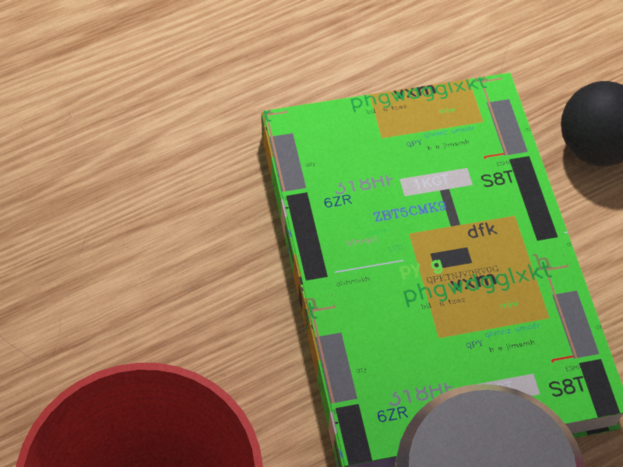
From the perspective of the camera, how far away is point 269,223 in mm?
622

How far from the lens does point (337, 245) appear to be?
0.591m

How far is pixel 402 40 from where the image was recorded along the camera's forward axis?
2.241 feet

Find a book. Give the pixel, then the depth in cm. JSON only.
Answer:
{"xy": [432, 261], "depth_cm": 58.8}

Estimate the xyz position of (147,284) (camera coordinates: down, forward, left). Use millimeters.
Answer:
(24, 604, 79)

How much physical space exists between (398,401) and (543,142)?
0.176 metres

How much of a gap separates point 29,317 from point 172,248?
0.248 ft

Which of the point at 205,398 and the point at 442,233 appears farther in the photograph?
the point at 442,233

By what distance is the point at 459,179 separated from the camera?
61.2cm

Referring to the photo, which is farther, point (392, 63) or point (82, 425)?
point (392, 63)

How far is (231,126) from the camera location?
652 millimetres

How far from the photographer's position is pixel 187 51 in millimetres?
676

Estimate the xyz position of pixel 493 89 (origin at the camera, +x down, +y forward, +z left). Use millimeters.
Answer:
(-73, 640, -93)

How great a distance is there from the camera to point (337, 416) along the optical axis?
0.548m

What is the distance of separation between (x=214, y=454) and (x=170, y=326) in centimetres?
9.6

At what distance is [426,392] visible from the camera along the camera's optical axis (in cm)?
55.4

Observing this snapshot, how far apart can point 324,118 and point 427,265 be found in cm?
9.6

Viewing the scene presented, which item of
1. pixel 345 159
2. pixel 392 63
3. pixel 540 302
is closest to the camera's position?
pixel 540 302
